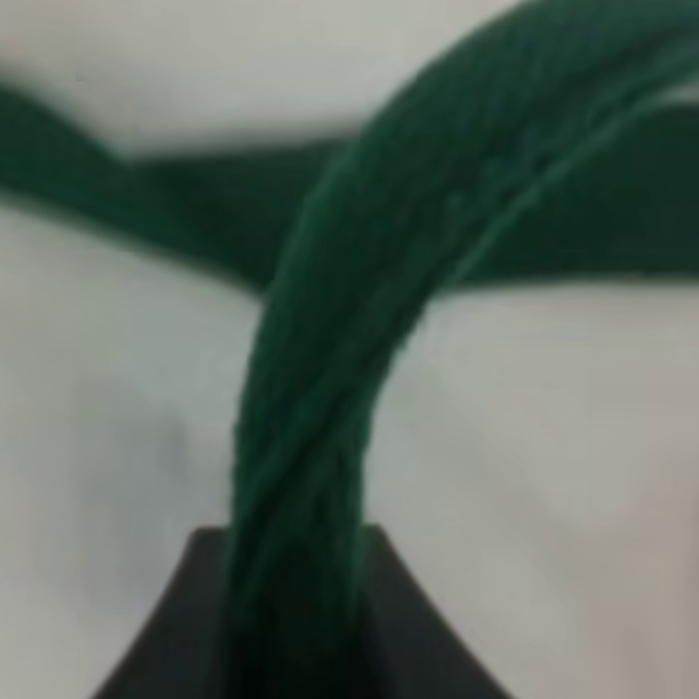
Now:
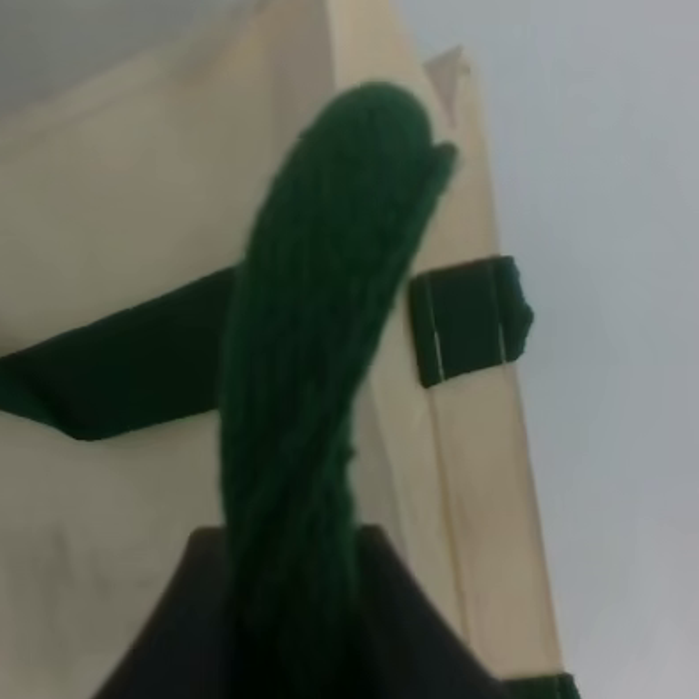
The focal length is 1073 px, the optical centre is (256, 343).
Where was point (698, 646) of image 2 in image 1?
out of view
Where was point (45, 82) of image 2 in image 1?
out of view
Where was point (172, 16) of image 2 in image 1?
out of view
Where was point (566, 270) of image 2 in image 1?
out of view
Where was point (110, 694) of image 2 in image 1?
on the gripper
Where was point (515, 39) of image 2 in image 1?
out of view
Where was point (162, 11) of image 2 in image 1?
out of view
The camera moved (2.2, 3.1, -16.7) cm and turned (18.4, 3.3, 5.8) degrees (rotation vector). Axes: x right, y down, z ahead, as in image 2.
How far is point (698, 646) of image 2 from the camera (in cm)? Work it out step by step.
In image 1: out of view, so can't triangulate
Estimated depth ≈ 46.1 cm
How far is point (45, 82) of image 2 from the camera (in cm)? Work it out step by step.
In image 1: out of view, so can't triangulate
Estimated depth ≈ 45.2 cm
